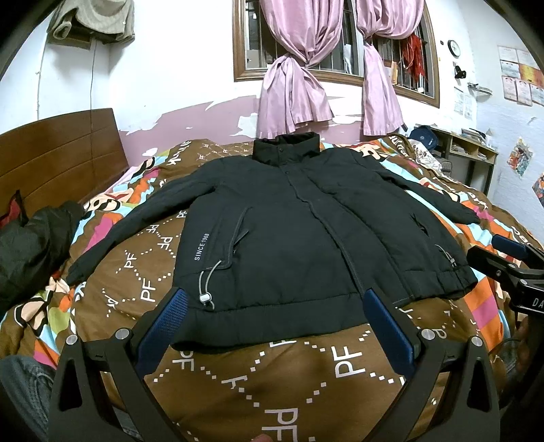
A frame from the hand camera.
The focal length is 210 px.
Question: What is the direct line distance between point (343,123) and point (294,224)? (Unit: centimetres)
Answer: ~130.9 centimetres

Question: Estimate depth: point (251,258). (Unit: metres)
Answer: ~0.221 metres

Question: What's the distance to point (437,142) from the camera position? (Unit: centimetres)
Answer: ~105.7 centimetres

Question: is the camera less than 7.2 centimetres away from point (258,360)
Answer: no

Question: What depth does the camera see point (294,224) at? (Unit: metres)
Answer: ~0.281 metres

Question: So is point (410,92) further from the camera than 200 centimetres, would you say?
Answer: no

